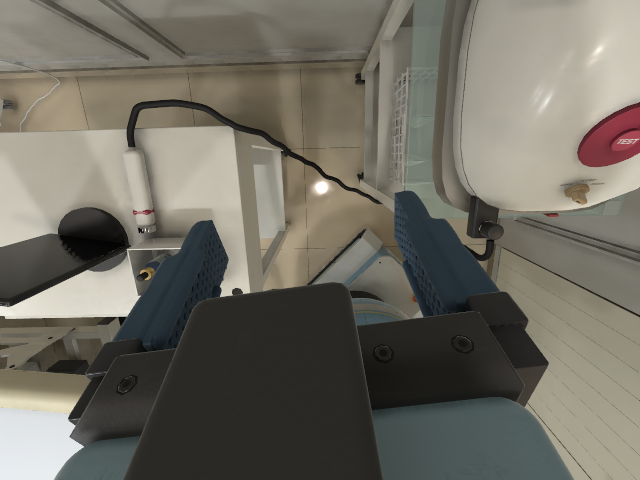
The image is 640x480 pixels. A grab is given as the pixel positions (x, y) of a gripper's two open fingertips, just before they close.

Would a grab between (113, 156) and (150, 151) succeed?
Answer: No

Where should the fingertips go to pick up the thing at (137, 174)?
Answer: [[126, 193], [161, 188]]

